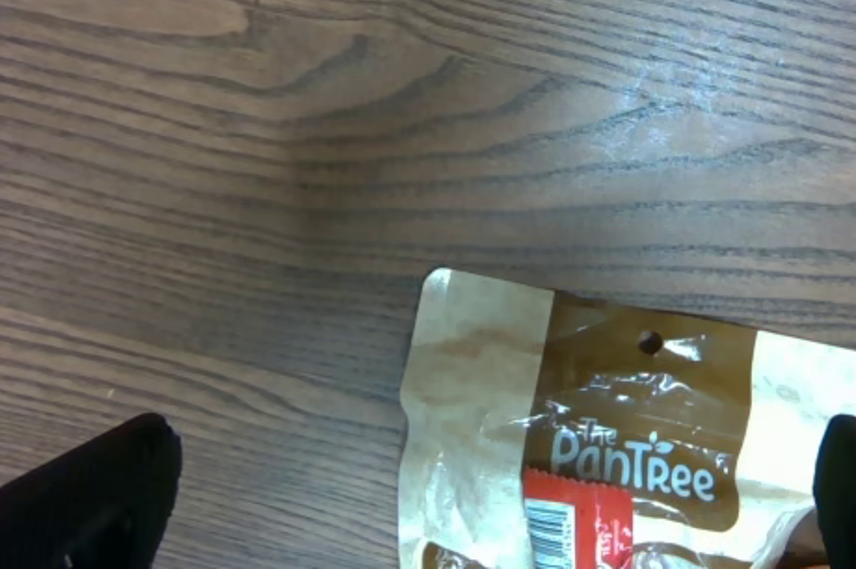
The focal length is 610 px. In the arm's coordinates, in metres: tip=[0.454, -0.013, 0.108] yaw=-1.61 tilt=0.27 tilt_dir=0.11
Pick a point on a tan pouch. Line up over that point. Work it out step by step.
Tan pouch: at (668, 404)
Going straight down, the gripper lands at: (499, 276)
Offset right in the picture ≈ 0.056 m
Offset up in the picture ≈ -0.038 m
Picture right, in the arm's axes = (cos(yaw), sin(yaw)) = (cos(-1.61), sin(-1.61)) = (-0.039, -0.999)
Picture up, in the arm's axes = (-sin(yaw), cos(yaw)) = (0.999, -0.039)
Move = offset right · picture right + offset up · picture up = 0.056 · (-0.039, -0.999) + (-0.038) · (0.999, -0.039) = (-0.040, -0.054) m
Goal = tip + move = (0.454, -0.013) + (-0.040, -0.054) = (0.414, -0.067) m
Distance to move = √((-0.040)² + (-0.054)²) = 0.067 m
Already lined up (within 0.02 m)? 0.067 ≥ 0.02, so no
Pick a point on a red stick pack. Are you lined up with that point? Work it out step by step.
Red stick pack: at (579, 512)
Going straight down, the gripper lands at: (499, 276)
Offset right in the picture ≈ 0.027 m
Offset up in the picture ≈ -0.065 m
Picture right, in the arm's axes = (cos(yaw), sin(yaw)) = (cos(-1.61), sin(-1.61)) = (-0.039, -0.999)
Picture up, in the arm's axes = (-sin(yaw), cos(yaw)) = (0.999, -0.039)
Move = offset right · picture right + offset up · picture up = 0.027 · (-0.039, -0.999) + (-0.065) · (0.999, -0.039) = (-0.066, -0.024) m
Goal = tip + move = (0.454, -0.013) + (-0.066, -0.024) = (0.388, -0.037) m
Distance to move = √((-0.066)² + (-0.024)²) = 0.070 m
Lined up (within 0.02 m)? 0.070 ≥ 0.02, so no
